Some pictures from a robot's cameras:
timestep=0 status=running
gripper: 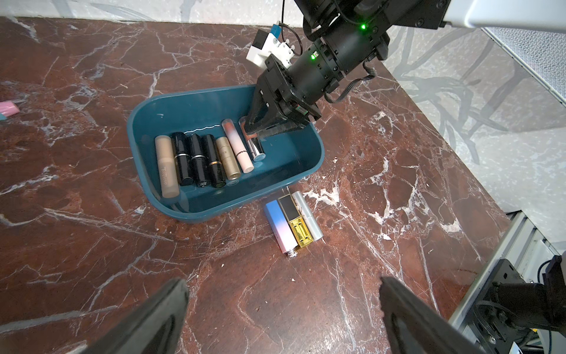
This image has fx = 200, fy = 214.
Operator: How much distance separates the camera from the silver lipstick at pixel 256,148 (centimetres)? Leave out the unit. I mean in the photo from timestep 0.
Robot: 32.4
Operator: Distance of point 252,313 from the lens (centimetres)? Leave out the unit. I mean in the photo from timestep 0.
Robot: 24.5
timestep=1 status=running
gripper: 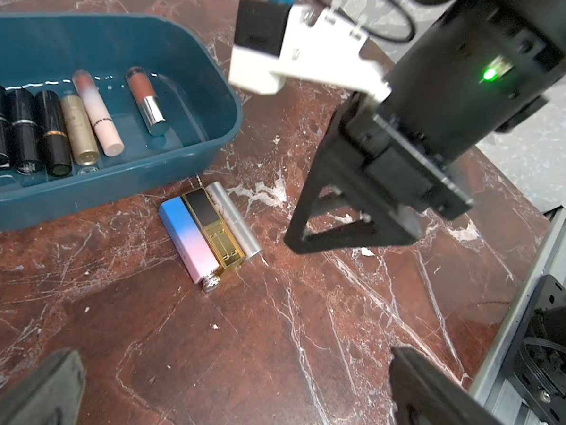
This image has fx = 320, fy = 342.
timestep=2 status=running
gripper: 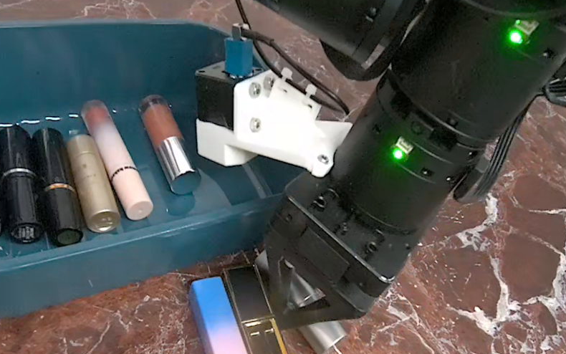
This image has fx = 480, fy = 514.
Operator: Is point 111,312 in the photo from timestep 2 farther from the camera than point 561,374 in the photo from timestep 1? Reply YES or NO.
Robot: NO
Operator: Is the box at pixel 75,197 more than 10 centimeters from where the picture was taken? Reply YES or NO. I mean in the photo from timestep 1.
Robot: YES
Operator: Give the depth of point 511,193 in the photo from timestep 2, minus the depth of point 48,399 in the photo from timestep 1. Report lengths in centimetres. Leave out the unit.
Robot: 41.6
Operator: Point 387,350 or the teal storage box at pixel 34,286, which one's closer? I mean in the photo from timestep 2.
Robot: teal storage box at pixel 34,286
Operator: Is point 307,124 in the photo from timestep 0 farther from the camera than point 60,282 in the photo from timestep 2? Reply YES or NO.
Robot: YES
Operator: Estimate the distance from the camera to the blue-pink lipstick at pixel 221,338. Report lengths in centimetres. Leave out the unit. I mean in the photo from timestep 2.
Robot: 26.7
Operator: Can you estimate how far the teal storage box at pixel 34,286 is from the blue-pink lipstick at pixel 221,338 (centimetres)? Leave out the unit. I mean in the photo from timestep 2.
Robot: 10.1
